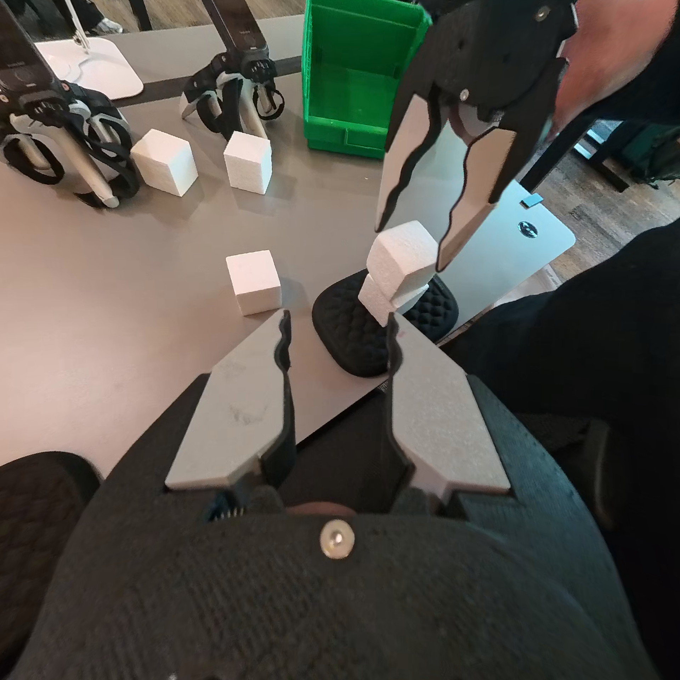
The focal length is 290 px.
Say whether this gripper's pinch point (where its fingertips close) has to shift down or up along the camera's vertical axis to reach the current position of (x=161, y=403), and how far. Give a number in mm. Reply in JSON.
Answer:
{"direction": "down", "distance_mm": 78}

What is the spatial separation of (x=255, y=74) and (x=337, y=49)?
1.096ft

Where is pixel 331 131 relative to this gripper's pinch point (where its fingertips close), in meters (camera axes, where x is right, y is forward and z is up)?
(-0.013, 0.272, 0.295)

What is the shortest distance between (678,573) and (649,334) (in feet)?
0.36

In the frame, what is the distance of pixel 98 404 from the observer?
0.906 feet

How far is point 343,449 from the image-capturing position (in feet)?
0.97

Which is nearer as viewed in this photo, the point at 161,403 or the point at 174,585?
the point at 174,585

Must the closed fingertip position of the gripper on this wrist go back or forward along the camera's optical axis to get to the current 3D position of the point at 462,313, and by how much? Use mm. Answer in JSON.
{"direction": "forward", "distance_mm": 235}

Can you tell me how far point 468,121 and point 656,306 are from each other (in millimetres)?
170

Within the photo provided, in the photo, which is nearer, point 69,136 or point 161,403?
point 161,403

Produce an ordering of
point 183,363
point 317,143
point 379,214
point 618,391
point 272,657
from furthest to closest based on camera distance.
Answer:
point 317,143, point 183,363, point 379,214, point 618,391, point 272,657

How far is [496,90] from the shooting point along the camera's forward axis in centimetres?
16.9

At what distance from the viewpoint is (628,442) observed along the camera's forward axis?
136 millimetres

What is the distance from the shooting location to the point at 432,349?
104mm

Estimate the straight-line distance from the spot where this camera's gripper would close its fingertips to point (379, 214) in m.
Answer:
0.15

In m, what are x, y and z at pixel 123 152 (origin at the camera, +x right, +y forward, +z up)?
(-0.262, 0.346, 0.228)

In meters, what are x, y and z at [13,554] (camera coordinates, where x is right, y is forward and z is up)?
(-0.243, 0.212, -0.159)

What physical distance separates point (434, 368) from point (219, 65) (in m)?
0.47

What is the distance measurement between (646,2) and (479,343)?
0.814 ft

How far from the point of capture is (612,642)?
0.138 feet

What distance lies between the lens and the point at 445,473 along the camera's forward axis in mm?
64

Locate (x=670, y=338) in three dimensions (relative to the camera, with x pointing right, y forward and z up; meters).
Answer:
(0.165, 0.143, 0.001)

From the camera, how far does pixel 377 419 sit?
0.31 m

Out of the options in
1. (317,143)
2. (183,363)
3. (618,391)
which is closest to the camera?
(618,391)

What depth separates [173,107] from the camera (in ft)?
1.49

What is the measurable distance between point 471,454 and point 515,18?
22.5cm

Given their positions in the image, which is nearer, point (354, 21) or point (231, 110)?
point (231, 110)
